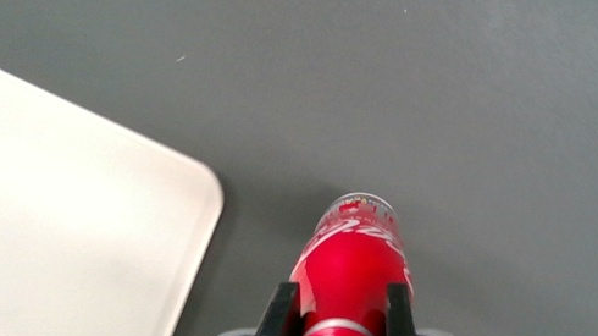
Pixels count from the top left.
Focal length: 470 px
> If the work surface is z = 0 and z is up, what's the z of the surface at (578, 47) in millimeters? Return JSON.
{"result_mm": 0}
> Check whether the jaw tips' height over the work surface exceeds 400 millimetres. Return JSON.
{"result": false}
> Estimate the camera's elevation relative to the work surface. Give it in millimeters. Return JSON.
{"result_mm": 389}
